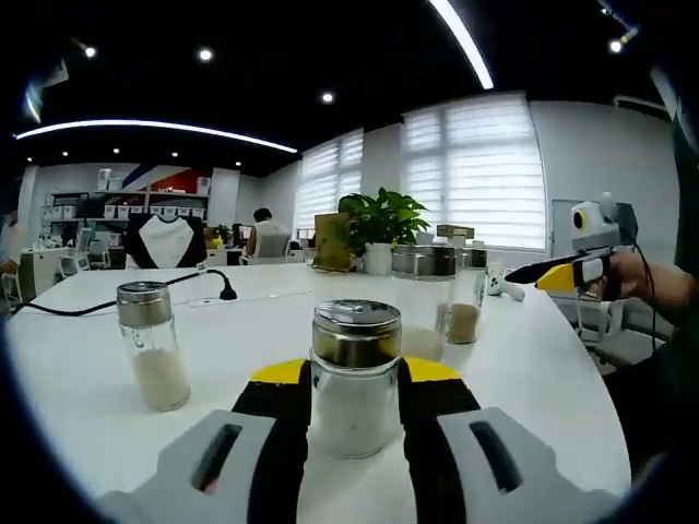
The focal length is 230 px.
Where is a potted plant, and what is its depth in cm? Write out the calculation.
Position in the image: (387, 221)
Edge pixels: (349, 240), (421, 218)
Apparent span = sqrt((421 - 349)^2 + (240 - 218)^2) = 75 px
Real span: about 30.9 cm
Distance from the camera = focal length * real span / apparent span = 230 * 30.9 / 75 = 94.8 cm
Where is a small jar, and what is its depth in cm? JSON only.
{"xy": [423, 268], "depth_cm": 16.4}
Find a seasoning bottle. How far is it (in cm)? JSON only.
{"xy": [355, 352], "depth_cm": 9.0}
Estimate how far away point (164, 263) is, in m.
0.805
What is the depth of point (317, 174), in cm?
381.6
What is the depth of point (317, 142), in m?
3.740
